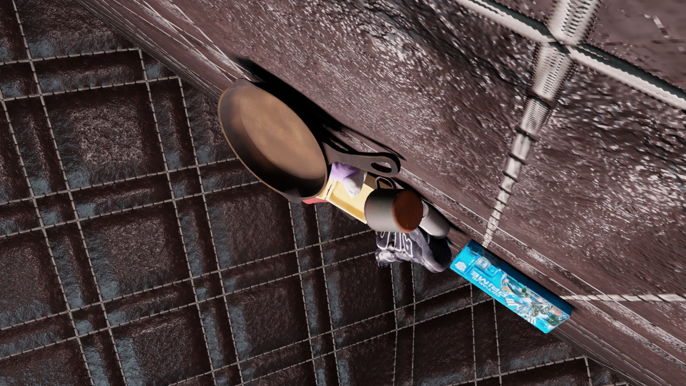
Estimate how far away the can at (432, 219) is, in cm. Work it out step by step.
Edge pixels: (422, 203), (450, 226)
Real size across the view ≈ 7.3 cm
Size in the image = √((450 - 422)² + (226 - 203)²) = 36 px
Focal length ≈ 490 px
Distance = focal length × real size / size in the image = 490 × 7.3 / 36 = 99.4 cm
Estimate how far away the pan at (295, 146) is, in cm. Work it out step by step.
Edge pixels: (226, 89), (396, 175)
Real size across the view ≈ 30.4 cm
Size in the image = √((396 - 226)² + (175 - 89)²) = 191 px
Distance = focal length × real size / size in the image = 490 × 30.4 / 191 = 78.0 cm
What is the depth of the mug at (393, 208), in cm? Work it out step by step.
Edge pixels: (364, 205), (423, 205)
Real size across the view ≈ 11.1 cm
Size in the image = 423 - 364 = 59 px
Distance = focal length × real size / size in the image = 490 × 11.1 / 59 = 92.2 cm
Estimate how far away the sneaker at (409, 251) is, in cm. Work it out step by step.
Edge pixels: (376, 243), (451, 253)
Real size across the view ≈ 17.0 cm
Size in the image = √((451 - 376)² + (253 - 243)²) = 76 px
Distance = focal length × real size / size in the image = 490 × 17.0 / 76 = 109.6 cm
